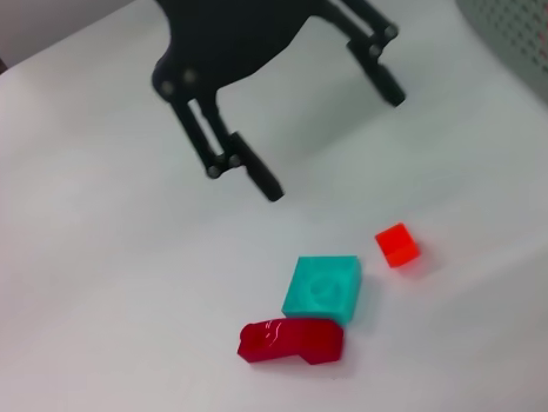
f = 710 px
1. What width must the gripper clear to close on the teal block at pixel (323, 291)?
Approximately 1.3 in
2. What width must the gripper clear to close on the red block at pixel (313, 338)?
Approximately 0.6 in
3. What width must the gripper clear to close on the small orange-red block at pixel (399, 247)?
Approximately 0.6 in
